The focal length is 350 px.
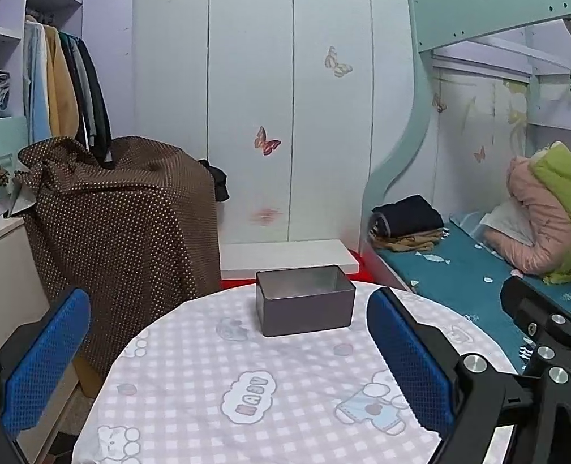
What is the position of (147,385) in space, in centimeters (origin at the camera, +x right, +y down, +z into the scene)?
(-16.6, 20.1, 38.8)

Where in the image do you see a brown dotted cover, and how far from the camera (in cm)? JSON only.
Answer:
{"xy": [121, 212], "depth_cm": 83.3}

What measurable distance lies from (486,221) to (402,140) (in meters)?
0.59

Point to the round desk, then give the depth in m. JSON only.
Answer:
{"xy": [285, 399], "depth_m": 0.389}

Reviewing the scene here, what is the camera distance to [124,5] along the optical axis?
119.7cm

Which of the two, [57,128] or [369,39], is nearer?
[57,128]

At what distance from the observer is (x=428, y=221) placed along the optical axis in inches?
59.34

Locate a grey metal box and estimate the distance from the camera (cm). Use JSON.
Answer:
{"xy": [305, 300], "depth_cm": 50.3}

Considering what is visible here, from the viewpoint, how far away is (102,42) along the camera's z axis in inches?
48.24

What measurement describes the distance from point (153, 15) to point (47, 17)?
522mm

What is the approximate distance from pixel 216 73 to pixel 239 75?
0.11 metres

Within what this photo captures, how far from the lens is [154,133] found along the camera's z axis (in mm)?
1477

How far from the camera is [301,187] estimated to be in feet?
5.47

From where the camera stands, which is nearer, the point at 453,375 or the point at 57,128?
the point at 453,375

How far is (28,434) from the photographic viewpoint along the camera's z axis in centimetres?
69.5

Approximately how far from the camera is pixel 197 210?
1061 millimetres

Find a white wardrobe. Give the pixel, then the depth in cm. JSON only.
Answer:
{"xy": [251, 82], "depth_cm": 147.0}

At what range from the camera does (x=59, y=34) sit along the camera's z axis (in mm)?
909

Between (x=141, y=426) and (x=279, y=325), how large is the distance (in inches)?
9.81

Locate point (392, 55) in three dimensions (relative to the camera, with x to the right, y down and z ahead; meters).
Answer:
(0.561, -0.842, 1.508)
